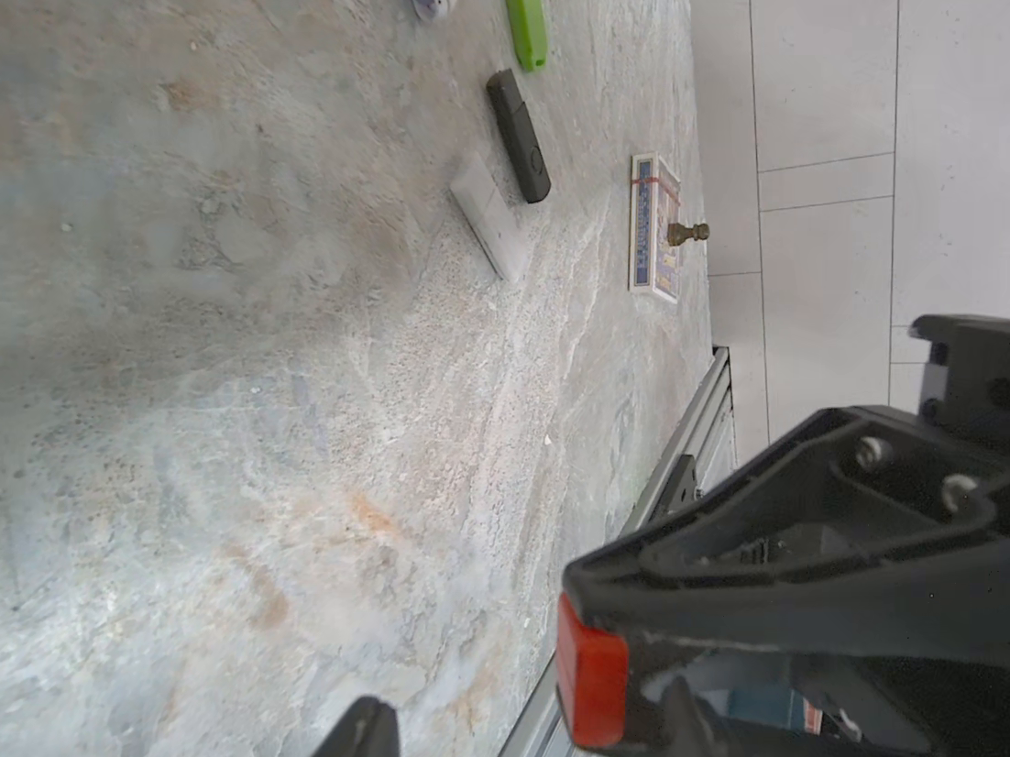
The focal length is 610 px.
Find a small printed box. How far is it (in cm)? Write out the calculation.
Position in the image: (653, 274)
Edges: (653, 293), (657, 155)
Span in pixels = √((657 - 653)² + (293 - 155)²) = 138 px
Actual span ≈ 8.3 cm
Distance from the camera = focal length × actual span / span in pixels = 610 × 8.3 / 138 = 36.7 cm
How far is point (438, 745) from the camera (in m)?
0.226
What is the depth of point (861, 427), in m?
0.136
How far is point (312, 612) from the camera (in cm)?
17.3
